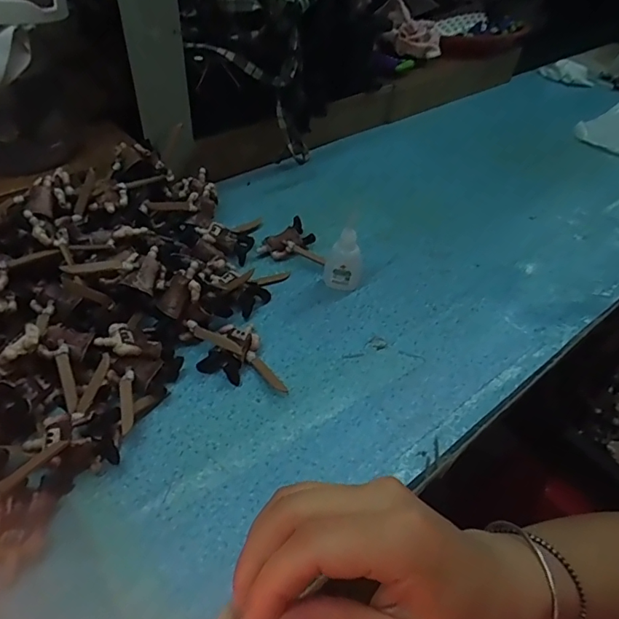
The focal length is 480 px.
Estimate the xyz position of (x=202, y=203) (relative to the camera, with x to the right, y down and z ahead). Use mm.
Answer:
(-113, -112, 505)

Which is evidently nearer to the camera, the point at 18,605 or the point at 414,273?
the point at 18,605

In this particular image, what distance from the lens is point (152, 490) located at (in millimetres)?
332

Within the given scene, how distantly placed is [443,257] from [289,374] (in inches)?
9.13

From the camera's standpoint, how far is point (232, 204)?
0.56 m

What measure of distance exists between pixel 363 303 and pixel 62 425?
27.8 cm

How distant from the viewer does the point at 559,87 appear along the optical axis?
96.7 cm

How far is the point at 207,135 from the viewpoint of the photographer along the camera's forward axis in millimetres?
598

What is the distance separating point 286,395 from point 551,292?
310mm

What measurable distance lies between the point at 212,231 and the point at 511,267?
1.075 ft

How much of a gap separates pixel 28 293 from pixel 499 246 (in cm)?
48.3

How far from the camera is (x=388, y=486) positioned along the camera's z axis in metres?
0.20

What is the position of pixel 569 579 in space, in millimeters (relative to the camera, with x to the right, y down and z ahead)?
(131, 136, 245)

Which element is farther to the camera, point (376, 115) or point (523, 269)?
point (376, 115)

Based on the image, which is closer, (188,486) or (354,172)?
(188,486)

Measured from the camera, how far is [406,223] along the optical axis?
22.78 inches

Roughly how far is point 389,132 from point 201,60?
369mm

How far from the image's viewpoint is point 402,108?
785mm

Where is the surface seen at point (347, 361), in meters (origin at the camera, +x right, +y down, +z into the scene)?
(0.033, 0.045, 0.422)

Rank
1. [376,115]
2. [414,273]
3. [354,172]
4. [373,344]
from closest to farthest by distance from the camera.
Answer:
[373,344] < [414,273] < [354,172] < [376,115]

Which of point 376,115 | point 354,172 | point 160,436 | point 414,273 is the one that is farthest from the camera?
point 376,115

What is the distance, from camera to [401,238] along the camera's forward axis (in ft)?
1.81

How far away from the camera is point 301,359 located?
1.375ft
